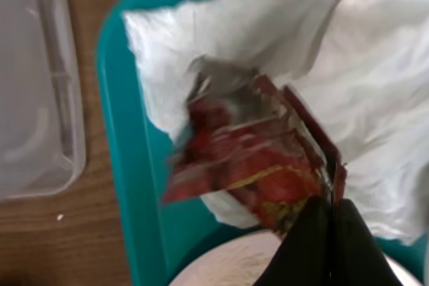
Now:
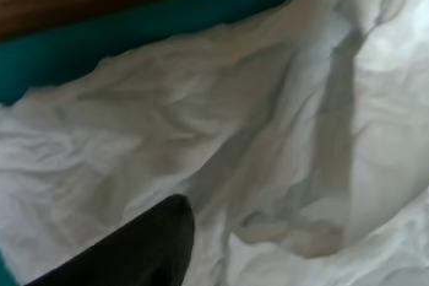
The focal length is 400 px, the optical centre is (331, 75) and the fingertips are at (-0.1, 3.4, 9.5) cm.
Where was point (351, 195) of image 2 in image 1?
[314, 66]
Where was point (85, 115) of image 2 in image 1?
[206, 19]
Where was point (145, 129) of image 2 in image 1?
[232, 32]
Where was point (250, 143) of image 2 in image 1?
[282, 48]
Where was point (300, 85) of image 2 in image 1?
[312, 21]
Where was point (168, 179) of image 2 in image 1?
[239, 59]
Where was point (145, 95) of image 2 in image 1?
[238, 13]
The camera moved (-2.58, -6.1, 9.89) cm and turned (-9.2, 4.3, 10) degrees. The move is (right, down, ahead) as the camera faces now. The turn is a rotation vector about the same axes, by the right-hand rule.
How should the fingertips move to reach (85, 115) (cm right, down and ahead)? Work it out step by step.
Same point in image 1: (206, 19)
Lens distortion: small
With the camera's turn undone = (206, 19) rotated by (9.2, -4.3, -10) degrees = (153, -24)
Disparity in y = -24 - 115 = -139 px
Pixels from centre = -24 - 75 = -99 px
Depth = (focal length * move down - pixels from centre * move ahead) / disparity = (400 * (-6.1) - (-99) * 9.89) / (-139) = (-2440 - (-979.11)) / (-139) = -1460.89 / (-139) = 10.5 cm
Right of the camera ≈ -6.6 cm
Down from the camera ≈ 1.1 cm
Offset = (right, down, depth) - fingertips = (-6.6, 1.1, 10.5) - (-0.1, 3.4, 9.5) = (-6.5, -2.3, 1.0) cm
Would the fingertips close on that exact spot? no
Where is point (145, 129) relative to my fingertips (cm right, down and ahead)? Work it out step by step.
Same point in image 1: (232, 32)
Lens distortion: small
With the camera's turn undone = (232, 32) rotated by (9.2, -4.3, -10) degrees = (184, -14)
Disparity in y = -14 - 129 = -143 px
Pixels from centre = -14 - 75 = -89 px
Depth = (focal length * move down - pixels from centre * move ahead) / disparity = (400 * (-6.1) - (-89) * 9.89) / (-143) = (-2440 - (-880.21)) / (-143) = -1559.79 / (-143) = 10.9 cm
Right of the camera = (x - centre x) * depth / focal length = (145 - 331) * 10.9 / 400 = -5.1 cm
Down from the camera = (y - centre y) * depth / focal length = (129 - 75) * 10.9 / 400 = 1.5 cm
Offset = (right, down, depth) - fingertips = (-5.1, 1.5, 10.9) - (-0.1, 3.4, 9.5) = (-5.0, -1.9, 1.4) cm
Would the fingertips close on that exact spot? no
